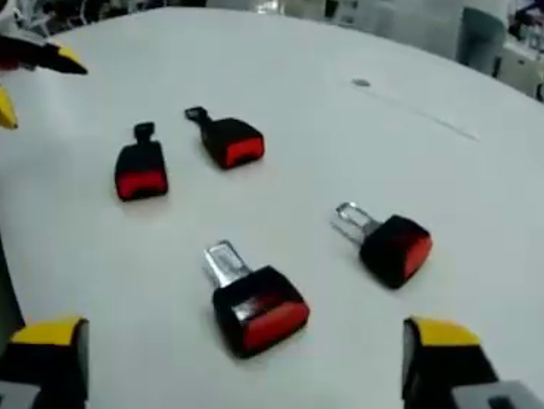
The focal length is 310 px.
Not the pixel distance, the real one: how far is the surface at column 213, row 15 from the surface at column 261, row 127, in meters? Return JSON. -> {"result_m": 1.107}
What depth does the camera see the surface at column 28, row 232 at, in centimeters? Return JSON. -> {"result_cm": 22.9}
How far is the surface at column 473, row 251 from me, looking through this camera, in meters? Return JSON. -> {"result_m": 0.260}
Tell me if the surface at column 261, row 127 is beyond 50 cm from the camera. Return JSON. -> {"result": false}
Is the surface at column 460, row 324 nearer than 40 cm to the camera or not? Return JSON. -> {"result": true}
